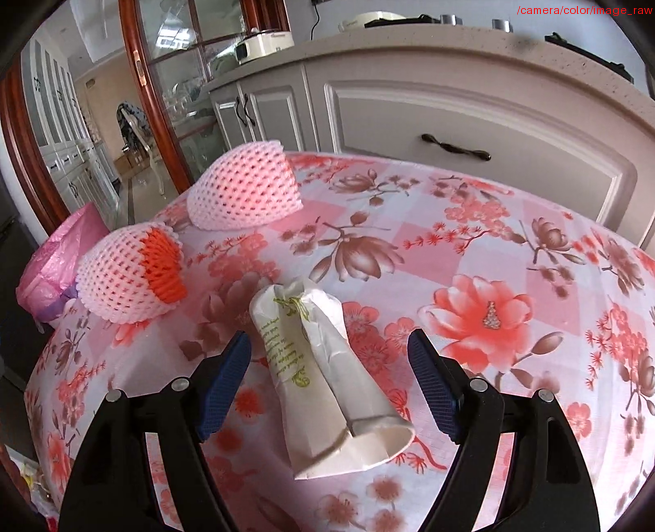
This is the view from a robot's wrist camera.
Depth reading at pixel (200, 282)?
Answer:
Roughly 19.8 centimetres from the viewpoint.
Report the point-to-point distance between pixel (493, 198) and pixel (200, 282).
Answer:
They're about 30.1 centimetres apart.
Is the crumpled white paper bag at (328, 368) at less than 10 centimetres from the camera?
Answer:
yes
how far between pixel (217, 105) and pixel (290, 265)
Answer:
Roughly 112.2 centimetres.
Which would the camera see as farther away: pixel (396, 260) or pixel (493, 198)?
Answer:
pixel (493, 198)
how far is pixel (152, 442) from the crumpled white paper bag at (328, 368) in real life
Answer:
roughly 14.0 centimetres
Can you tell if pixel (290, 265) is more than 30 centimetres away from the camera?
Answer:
no
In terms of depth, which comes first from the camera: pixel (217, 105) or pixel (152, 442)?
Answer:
Pixel (152, 442) is closer.
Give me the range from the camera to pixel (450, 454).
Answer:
About 8.9 centimetres from the camera.
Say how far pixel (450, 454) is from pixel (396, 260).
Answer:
Close to 13.5 centimetres.
